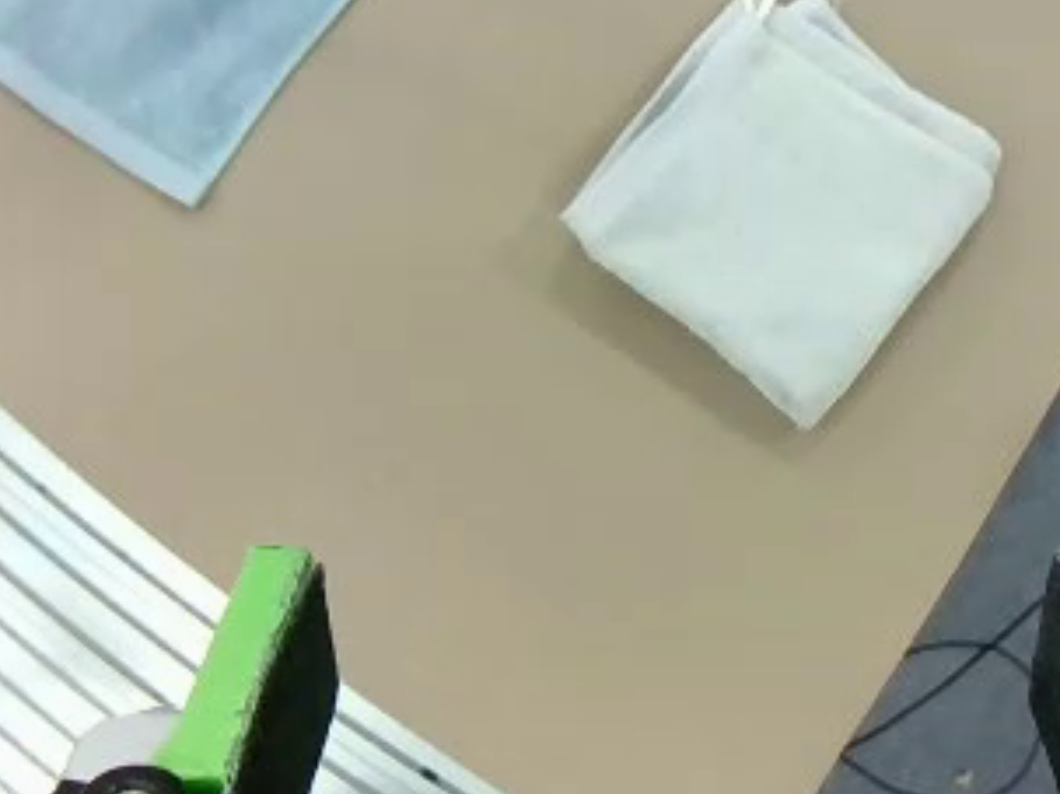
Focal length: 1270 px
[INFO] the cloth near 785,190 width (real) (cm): 17.1
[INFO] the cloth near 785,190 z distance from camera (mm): 652
